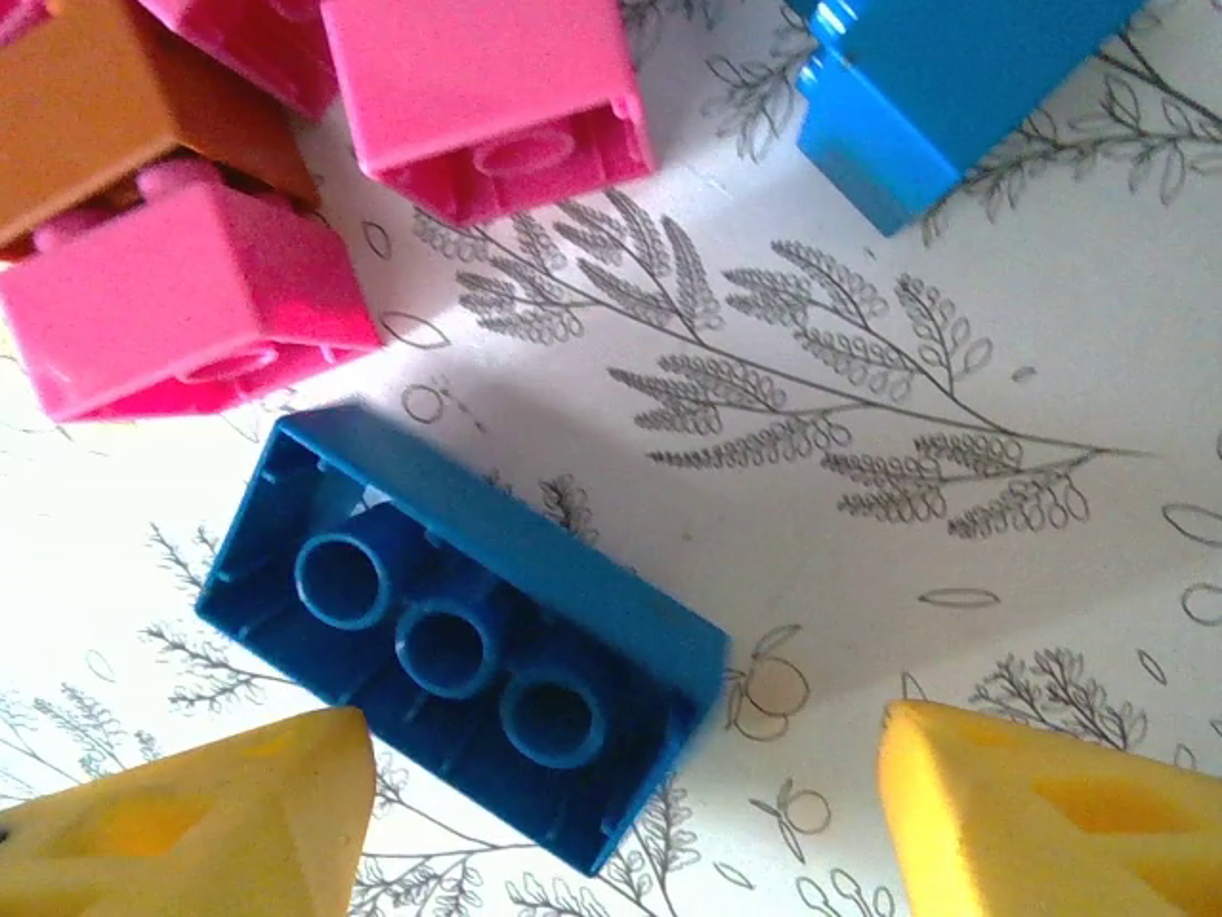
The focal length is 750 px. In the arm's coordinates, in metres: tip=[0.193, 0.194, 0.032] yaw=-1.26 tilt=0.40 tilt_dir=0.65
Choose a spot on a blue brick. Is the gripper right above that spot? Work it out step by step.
Blue brick: at (527, 669)
Where the gripper would land: (633, 716)
Gap right in the image ≈ -0.013 m
Gap up in the image ≈ 0.009 m
Image right, in the arm's axes = (cos(yaw), sin(yaw)) = (cos(-1.26), sin(-1.26)) = (0.306, -0.952)
Image up, in the arm's axes = (-sin(yaw), cos(yaw)) = (0.952, 0.306)
Move = gap right × image right + gap up × image up = -0.013 × (0.306, -0.952) + 0.009 × (0.952, 0.306) = (0.005, 0.015) m
Goal = tip + move = (0.193, 0.194) + (0.005, 0.015) = (0.198, 0.209) m
Length of the move = √(0.005² + 0.015²) = 0.016 m
Lined up (within 0.02 m)? 0.016 < 0.02, so yes
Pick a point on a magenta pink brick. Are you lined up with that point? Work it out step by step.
Magenta pink brick: at (489, 106)
Where the gripper would land: (633, 716)
Gap right in the image ≈ -0.012 m
Gap up in the image ≈ 0.074 m
Image right, in the arm's axes = (cos(yaw), sin(yaw)) = (cos(-1.26), sin(-1.26)) = (0.306, -0.952)
Image up, in the arm's axes = (-sin(yaw), cos(yaw)) = (0.952, 0.306)
Move = gap right × image right + gap up × image up = -0.012 × (0.306, -0.952) + 0.074 × (0.952, 0.306) = (0.067, 0.034) m
Goal = tip + move = (0.193, 0.194) + (0.067, 0.034) = (0.260, 0.228) m
Length of the move = √(0.067² + 0.034²) = 0.075 m
Lined up (within 0.02 m)? 0.075 ≥ 0.02, so no
